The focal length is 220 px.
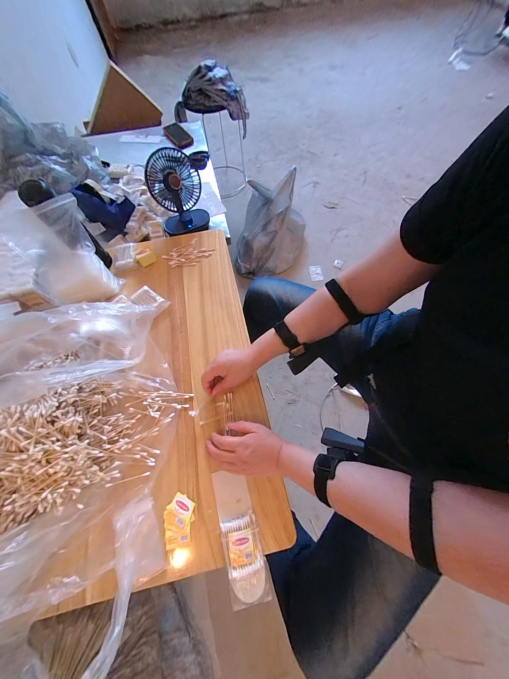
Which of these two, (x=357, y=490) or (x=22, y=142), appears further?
(x=22, y=142)

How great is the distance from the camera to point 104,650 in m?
0.257

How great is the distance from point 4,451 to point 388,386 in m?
0.656

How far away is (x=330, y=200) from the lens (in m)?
1.450

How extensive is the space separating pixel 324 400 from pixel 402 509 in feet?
2.357

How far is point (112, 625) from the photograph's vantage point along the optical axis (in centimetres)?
27.6

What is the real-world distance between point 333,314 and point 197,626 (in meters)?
1.004

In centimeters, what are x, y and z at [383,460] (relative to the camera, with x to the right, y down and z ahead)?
(18.5, 17.3, 31.4)

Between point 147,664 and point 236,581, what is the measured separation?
464mm

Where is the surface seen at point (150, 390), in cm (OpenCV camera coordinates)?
(-22.2, 10.9, 46.9)

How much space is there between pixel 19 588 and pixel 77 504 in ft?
0.324

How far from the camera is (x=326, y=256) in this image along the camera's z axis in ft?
4.107

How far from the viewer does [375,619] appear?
0.334m

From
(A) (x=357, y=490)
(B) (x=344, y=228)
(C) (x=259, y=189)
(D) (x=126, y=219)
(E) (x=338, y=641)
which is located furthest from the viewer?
(B) (x=344, y=228)

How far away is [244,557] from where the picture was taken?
357 millimetres

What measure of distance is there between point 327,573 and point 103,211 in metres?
1.075

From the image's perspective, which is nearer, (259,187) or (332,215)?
(259,187)

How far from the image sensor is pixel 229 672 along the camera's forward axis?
24.53 inches

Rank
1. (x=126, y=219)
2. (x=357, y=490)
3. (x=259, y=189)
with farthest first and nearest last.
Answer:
(x=259, y=189) > (x=126, y=219) > (x=357, y=490)

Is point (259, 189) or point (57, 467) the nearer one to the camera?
point (57, 467)

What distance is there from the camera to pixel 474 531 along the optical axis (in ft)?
0.637

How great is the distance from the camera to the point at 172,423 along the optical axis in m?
0.447

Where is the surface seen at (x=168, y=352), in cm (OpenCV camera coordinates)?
(-20.0, 3.1, 51.4)
